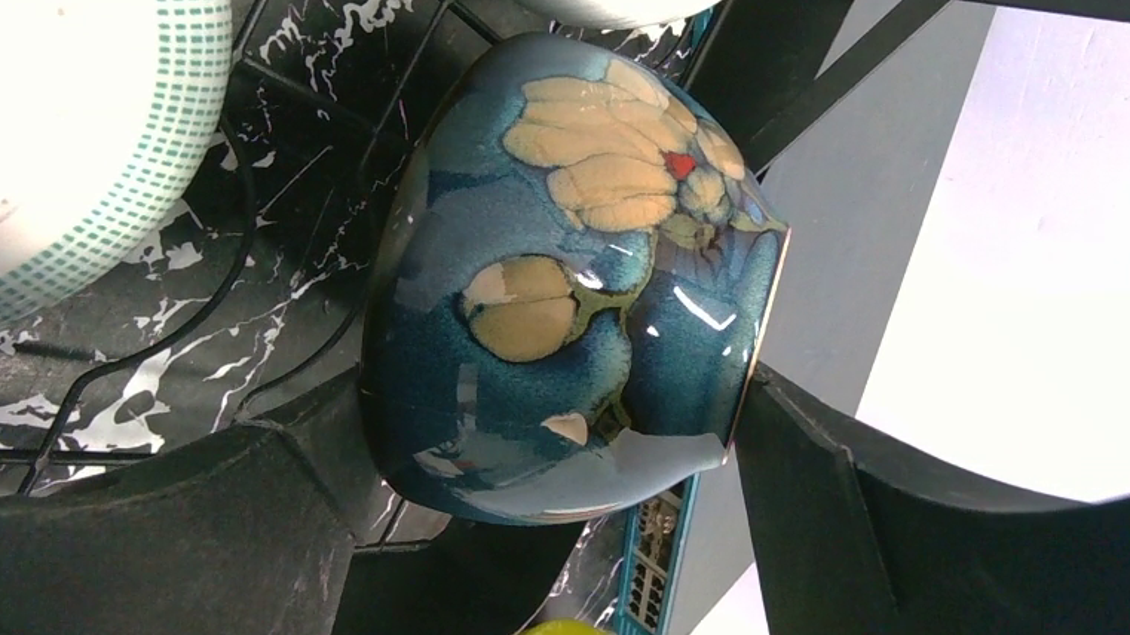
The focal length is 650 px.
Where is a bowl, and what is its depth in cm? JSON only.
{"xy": [582, 247], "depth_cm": 10.8}
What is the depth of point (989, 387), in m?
0.633
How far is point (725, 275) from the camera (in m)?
0.117
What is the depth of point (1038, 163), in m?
0.483
